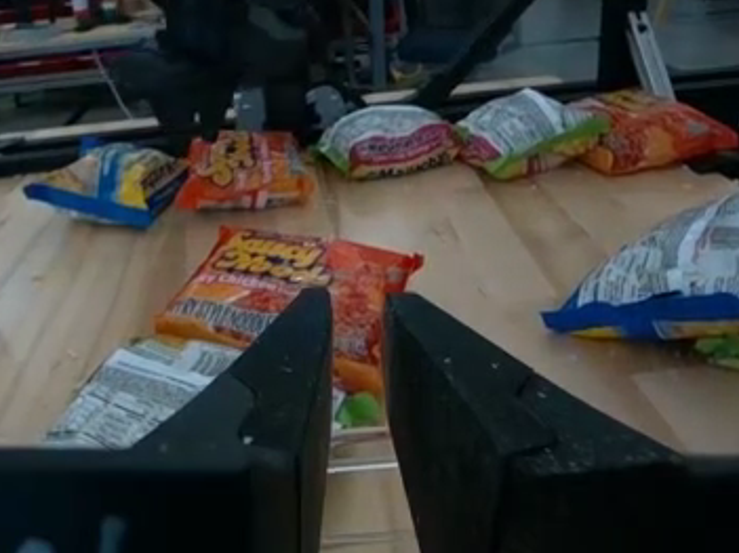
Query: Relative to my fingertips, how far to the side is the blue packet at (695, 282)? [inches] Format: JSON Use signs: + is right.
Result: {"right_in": 7.4}
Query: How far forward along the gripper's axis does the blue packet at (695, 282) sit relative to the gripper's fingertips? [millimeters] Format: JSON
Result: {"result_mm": 214}
